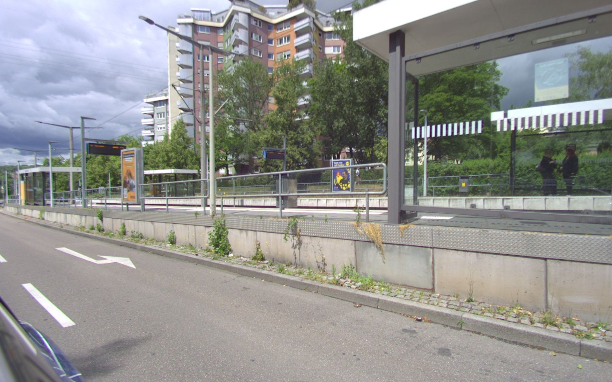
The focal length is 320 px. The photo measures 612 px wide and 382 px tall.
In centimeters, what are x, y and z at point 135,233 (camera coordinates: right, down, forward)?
(-536, 138, 1031)

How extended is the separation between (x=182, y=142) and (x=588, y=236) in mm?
48384

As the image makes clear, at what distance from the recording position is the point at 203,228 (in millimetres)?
7839

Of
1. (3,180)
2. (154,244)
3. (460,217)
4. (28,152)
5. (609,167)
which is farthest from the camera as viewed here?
(28,152)

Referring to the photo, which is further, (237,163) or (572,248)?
(237,163)

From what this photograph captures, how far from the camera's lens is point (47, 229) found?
16416 mm

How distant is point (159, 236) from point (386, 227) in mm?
7317

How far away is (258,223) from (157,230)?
181 inches

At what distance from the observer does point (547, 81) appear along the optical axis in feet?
11.6

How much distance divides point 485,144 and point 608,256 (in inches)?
62.4

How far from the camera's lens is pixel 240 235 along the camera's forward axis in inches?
271

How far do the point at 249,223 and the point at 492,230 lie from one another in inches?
175

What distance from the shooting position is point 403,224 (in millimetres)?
4498

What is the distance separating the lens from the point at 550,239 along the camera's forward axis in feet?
11.1

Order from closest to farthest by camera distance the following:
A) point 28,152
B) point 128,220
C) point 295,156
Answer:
point 128,220, point 295,156, point 28,152

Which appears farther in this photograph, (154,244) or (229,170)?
(229,170)

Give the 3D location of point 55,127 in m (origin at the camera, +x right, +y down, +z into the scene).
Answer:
(-28.64, -7.08, 37.04)

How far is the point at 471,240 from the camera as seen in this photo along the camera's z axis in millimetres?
3859

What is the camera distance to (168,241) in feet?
29.4

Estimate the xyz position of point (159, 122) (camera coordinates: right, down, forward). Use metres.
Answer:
(-35.28, -16.44, 79.35)

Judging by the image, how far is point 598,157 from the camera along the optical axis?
18272 mm

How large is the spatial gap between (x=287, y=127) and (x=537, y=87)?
96.5ft

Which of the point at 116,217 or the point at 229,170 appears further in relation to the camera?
the point at 229,170
